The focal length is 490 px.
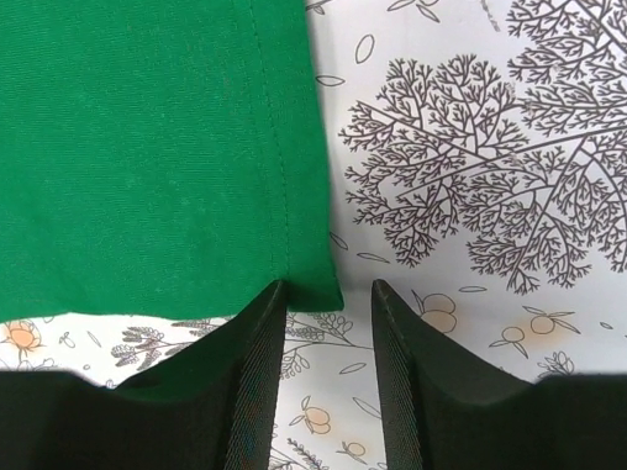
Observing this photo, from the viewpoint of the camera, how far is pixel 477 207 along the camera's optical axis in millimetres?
130

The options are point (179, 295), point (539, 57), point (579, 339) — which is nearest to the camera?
point (539, 57)

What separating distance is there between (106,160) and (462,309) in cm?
12.1

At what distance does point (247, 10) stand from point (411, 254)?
80 millimetres

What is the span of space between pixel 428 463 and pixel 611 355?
106mm

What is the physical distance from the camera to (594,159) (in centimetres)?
11.6

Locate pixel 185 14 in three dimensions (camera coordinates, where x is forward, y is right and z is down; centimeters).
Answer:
(12.8, -3.4, -5.8)

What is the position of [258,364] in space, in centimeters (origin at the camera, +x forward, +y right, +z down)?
(9.9, -1.1, 2.6)

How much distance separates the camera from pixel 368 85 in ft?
0.408

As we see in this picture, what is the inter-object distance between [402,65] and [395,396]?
3.09 inches

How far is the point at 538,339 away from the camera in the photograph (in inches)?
5.59

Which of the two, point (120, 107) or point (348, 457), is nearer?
point (120, 107)

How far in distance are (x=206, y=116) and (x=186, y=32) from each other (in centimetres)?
2.3

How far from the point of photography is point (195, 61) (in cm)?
13.3

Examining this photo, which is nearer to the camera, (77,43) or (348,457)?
(77,43)

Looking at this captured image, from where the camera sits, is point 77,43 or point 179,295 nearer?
point 77,43

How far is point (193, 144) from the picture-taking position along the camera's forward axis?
5.70 inches

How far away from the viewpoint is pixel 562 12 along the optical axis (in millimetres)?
105

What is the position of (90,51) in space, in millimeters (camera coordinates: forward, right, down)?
(141, -65, -53)

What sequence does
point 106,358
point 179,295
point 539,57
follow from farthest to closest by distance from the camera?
1. point 106,358
2. point 179,295
3. point 539,57

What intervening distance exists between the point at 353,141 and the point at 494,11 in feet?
0.152

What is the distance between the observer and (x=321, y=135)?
0.133m

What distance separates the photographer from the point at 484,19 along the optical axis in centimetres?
11.0
